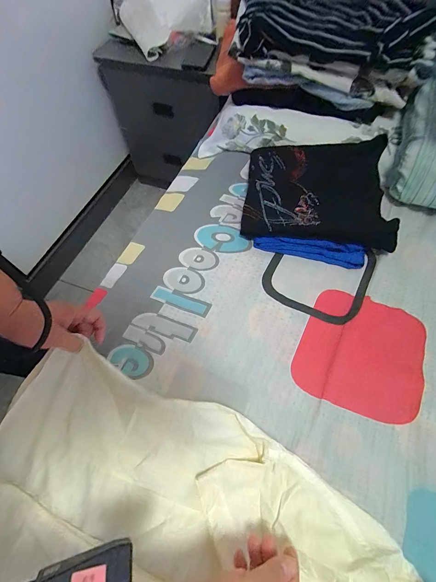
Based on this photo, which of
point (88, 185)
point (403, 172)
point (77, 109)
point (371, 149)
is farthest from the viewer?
point (88, 185)

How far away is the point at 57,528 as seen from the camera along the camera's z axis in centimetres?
34.3

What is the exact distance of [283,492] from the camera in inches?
13.68

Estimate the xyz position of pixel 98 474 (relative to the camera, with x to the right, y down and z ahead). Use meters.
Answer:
(-0.157, 0.241, 0.363)

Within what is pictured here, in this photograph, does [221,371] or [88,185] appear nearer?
[221,371]

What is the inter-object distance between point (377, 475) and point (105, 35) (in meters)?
1.381

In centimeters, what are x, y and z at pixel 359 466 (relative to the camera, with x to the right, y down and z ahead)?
(19.3, 23.8, 37.6)

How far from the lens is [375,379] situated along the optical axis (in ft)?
1.442

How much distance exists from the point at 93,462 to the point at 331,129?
0.766 metres

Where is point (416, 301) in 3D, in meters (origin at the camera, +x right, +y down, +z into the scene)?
(0.358, 0.019, 0.500)

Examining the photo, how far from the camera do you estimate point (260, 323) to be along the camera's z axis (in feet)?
1.526

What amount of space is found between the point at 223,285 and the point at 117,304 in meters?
0.194

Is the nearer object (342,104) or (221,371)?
(221,371)

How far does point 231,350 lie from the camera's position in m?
0.447

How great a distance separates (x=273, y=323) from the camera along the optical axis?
465 mm

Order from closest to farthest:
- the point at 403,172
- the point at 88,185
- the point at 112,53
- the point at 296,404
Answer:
the point at 296,404 < the point at 403,172 < the point at 112,53 < the point at 88,185

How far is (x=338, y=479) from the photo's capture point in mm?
366

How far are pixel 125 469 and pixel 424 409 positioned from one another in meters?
0.438

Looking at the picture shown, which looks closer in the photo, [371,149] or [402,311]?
[402,311]

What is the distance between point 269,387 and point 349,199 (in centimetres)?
40.0

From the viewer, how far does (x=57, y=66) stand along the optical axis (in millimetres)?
1061

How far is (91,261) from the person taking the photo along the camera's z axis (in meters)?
1.163

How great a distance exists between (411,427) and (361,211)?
15.11 inches
